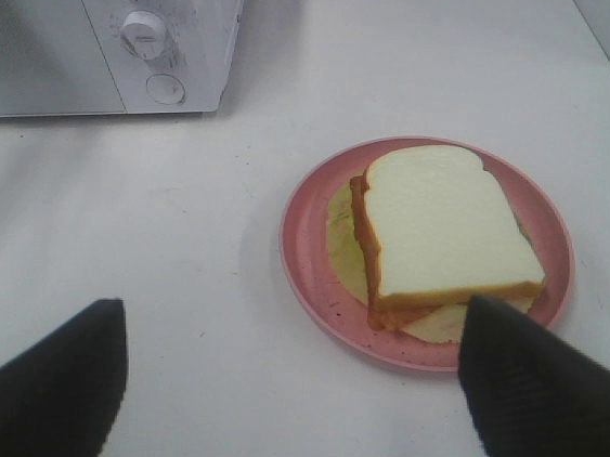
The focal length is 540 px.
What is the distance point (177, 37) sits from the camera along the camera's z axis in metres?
0.456

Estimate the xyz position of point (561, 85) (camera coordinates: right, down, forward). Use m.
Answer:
(0.257, -0.144, 0.543)

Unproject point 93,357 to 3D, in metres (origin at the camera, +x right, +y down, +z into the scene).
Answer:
(-0.039, 0.024, 0.101)

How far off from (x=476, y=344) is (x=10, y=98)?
21.05 inches

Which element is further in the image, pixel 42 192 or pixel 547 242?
pixel 42 192

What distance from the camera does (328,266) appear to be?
1.363 feet

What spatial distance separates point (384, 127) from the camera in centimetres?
51.9

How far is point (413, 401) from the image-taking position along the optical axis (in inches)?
14.16

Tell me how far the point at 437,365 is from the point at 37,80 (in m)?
0.429

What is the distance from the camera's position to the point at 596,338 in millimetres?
380

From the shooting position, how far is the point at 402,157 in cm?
42.2

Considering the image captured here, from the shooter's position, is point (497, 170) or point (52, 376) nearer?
point (52, 376)

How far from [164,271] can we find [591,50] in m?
0.493

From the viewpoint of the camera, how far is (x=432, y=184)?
1.322 ft

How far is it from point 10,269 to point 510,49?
535 millimetres

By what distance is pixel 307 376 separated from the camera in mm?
373

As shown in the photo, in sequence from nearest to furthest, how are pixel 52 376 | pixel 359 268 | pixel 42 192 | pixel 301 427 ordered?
pixel 52 376 < pixel 301 427 < pixel 359 268 < pixel 42 192
